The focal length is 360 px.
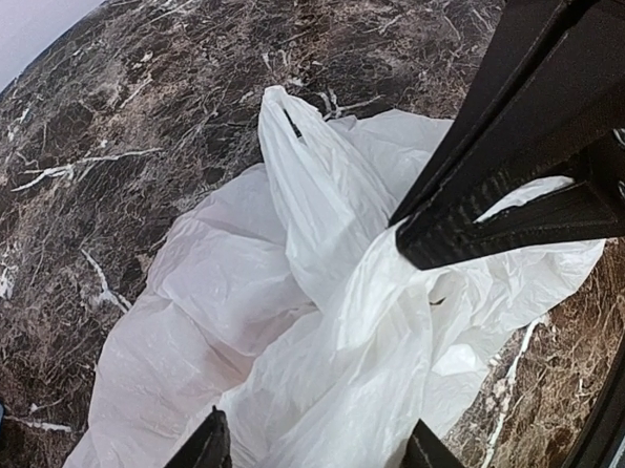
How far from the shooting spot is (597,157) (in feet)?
0.23

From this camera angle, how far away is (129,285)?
24.1cm

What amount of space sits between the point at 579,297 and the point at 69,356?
1.348 ft

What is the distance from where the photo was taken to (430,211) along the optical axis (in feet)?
0.27

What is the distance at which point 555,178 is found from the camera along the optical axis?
0.09 metres

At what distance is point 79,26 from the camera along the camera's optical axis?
1.119 ft

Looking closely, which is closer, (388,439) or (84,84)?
(388,439)

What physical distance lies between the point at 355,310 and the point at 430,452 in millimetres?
40

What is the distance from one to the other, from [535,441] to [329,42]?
394 millimetres

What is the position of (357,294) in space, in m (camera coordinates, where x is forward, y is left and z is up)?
(0.090, -0.011, -0.015)

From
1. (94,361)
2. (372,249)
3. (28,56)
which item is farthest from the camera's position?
(28,56)

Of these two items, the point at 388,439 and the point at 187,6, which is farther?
the point at 187,6

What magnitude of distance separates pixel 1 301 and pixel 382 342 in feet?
1.07

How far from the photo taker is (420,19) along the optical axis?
13.33 inches

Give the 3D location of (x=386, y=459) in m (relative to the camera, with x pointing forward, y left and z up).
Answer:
(0.073, -0.018, -0.053)

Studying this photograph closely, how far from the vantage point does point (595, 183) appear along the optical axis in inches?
3.08

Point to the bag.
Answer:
(292,328)

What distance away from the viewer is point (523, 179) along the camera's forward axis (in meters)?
0.07
